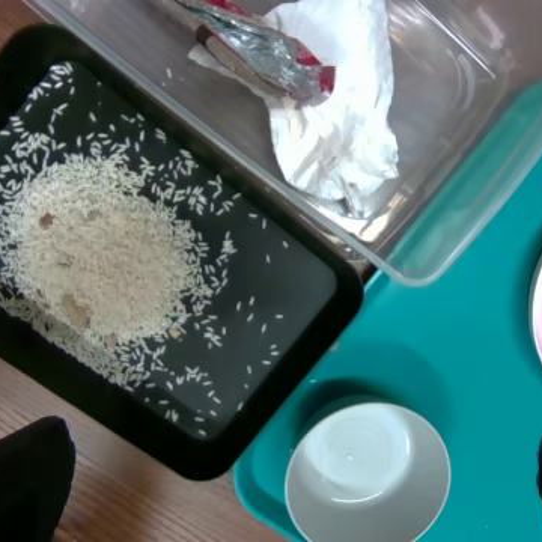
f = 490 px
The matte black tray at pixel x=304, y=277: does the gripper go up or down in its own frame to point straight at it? down
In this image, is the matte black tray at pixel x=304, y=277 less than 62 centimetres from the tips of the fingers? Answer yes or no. yes
